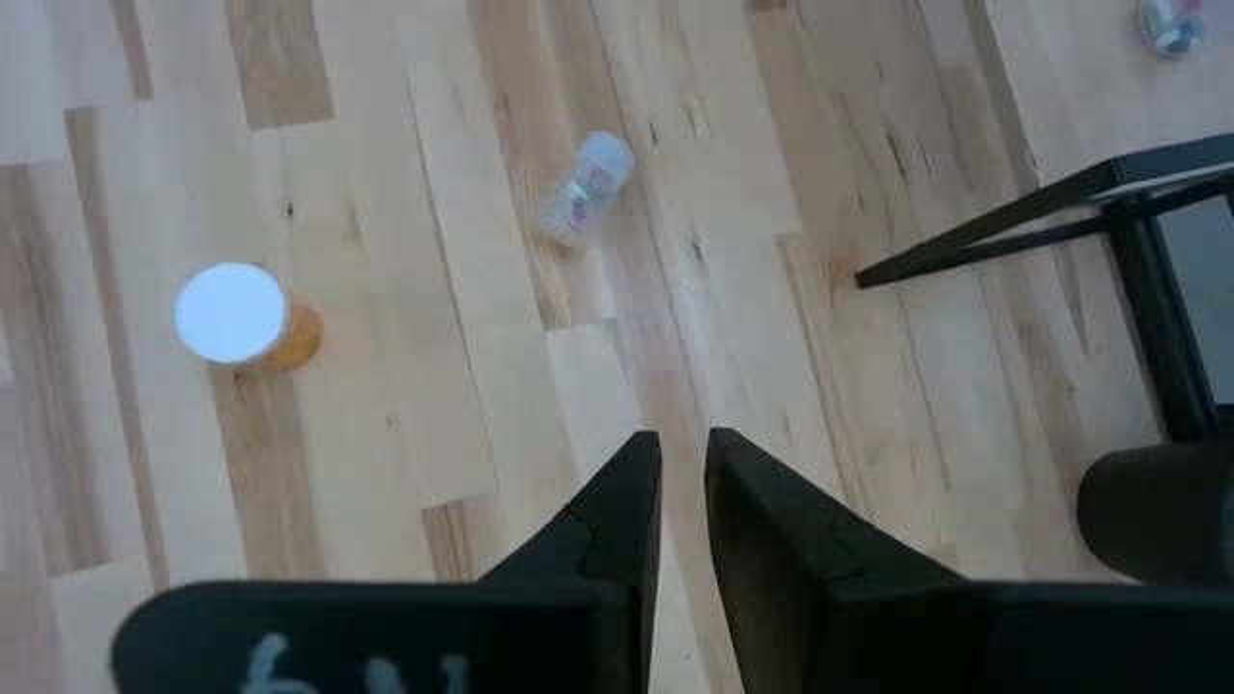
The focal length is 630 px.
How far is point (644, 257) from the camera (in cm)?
37.8
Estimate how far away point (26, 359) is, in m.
0.314
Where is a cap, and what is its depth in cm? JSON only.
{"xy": [234, 311], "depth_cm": 27.3}
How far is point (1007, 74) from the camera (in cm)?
26.2
